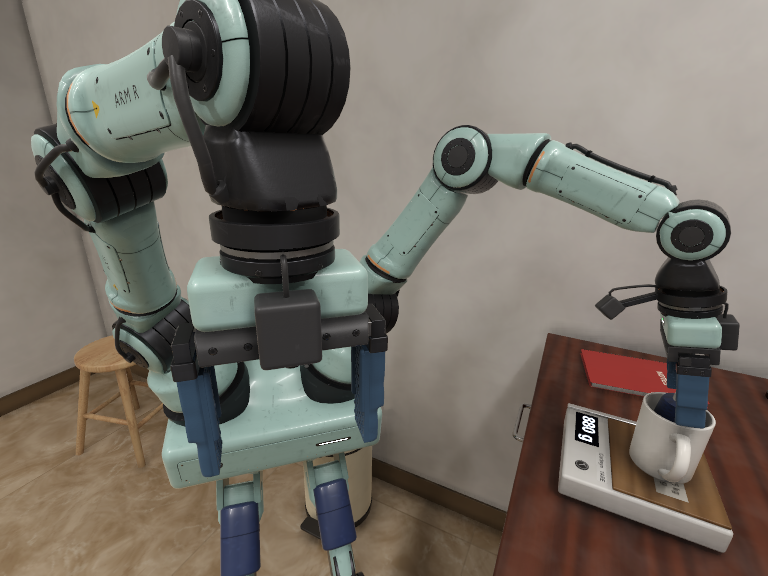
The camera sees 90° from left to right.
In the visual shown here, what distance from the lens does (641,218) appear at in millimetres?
462

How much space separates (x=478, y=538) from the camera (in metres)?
1.33

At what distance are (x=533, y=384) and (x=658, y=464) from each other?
630 millimetres

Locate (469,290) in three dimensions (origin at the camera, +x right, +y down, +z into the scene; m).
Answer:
(0.254, 0.007, 1.143)

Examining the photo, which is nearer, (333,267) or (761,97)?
(333,267)

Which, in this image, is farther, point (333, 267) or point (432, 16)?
point (432, 16)

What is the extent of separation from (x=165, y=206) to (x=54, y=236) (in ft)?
2.50

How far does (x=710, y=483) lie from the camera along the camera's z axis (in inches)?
20.64

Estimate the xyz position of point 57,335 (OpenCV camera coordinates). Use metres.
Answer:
(-1.704, 0.248, 2.008)

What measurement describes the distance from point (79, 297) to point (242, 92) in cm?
248.0

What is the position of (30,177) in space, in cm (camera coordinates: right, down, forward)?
(-165.1, -51.6, 179.6)

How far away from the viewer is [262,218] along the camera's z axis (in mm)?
188

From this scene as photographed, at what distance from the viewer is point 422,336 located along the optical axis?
1.27m

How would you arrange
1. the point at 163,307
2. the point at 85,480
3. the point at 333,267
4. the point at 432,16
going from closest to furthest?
the point at 333,267
the point at 163,307
the point at 432,16
the point at 85,480

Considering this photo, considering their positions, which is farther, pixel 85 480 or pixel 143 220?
pixel 85 480

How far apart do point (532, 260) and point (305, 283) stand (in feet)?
3.09

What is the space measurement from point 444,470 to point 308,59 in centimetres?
146.9

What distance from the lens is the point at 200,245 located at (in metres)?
1.62

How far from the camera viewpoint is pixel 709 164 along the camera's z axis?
32.04 inches

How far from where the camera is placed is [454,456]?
1.36 m

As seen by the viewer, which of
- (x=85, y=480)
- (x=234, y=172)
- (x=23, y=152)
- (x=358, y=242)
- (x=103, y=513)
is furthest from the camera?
(x=23, y=152)

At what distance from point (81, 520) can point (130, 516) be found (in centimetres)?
16.2

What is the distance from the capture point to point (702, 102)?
78.9 centimetres
